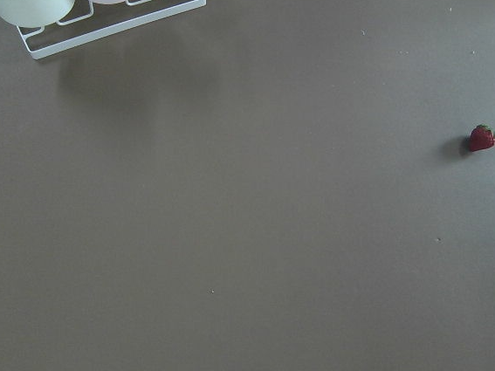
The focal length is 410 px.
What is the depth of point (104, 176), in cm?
45.3
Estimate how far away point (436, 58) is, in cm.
59.8
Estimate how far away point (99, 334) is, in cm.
39.9
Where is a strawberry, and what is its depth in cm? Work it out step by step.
Location: (484, 137)
Edges: (482, 125), (482, 148)
Size in the image = 148 - 125 = 23 px
Actual size: about 3.1 cm
Depth = focal length * actual size / size in the image = 410 * 3.1 / 23 = 55.3 cm
